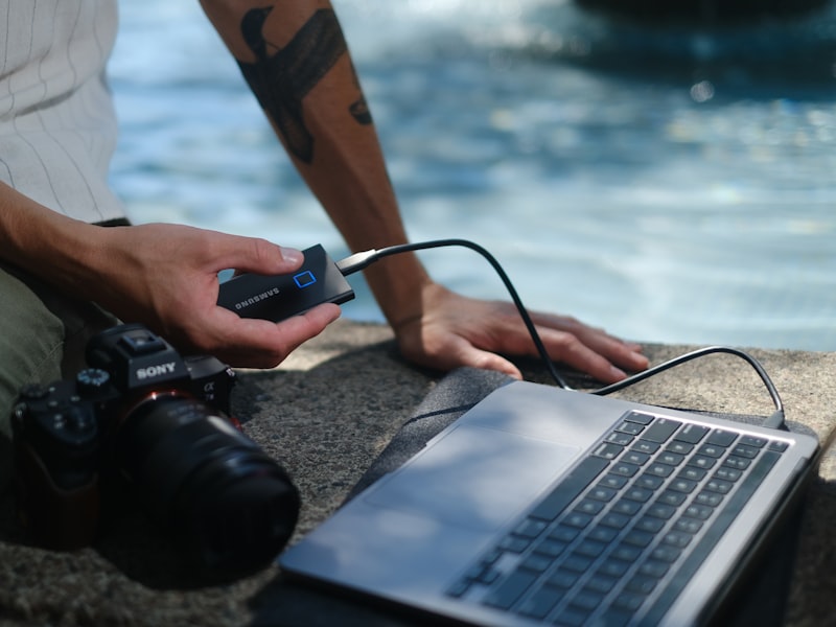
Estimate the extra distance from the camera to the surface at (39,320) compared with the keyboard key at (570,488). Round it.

Approximately 19 cm.

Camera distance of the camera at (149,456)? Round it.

Approximately 88 cm.

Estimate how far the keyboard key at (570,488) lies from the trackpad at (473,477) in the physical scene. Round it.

Approximately 6 cm.

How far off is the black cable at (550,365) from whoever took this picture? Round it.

Approximately 119 cm.

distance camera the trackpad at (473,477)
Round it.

Approximately 94 cm.

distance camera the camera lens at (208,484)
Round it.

Approximately 84 cm.

